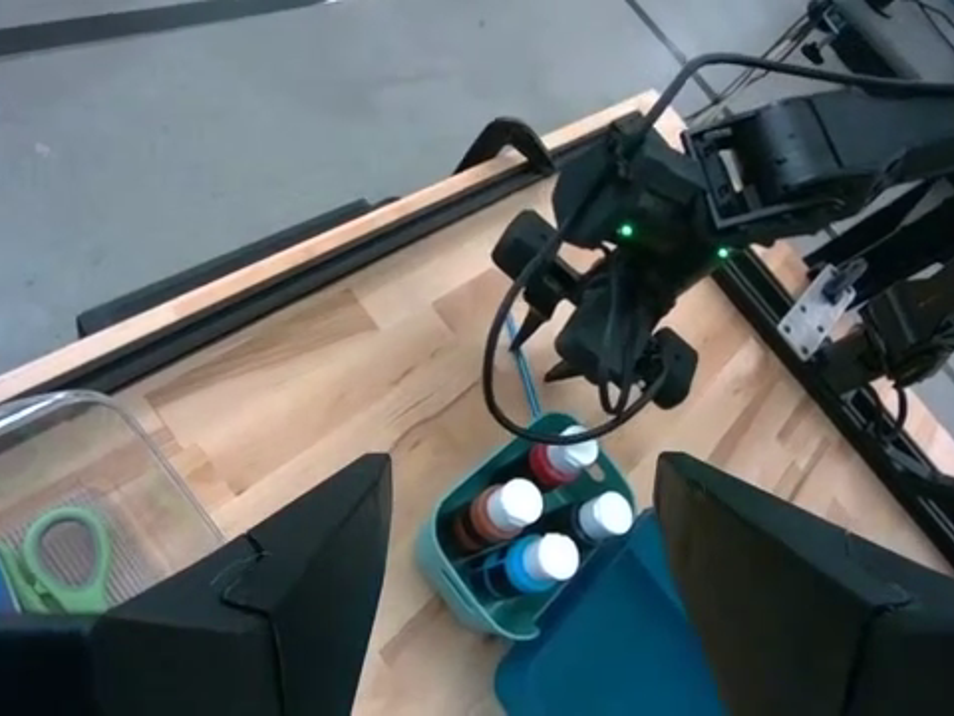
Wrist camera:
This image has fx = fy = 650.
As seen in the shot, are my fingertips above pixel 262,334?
No.

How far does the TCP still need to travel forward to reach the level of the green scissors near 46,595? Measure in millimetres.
I'd say 175 millimetres.

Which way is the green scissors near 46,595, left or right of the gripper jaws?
Left, no doubt.

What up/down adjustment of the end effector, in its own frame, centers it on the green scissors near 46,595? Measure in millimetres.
It's 173 millimetres down in the gripper's frame.

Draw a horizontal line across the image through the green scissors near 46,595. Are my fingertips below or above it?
In the image, the fingertips are above the green scissors near 46,595.

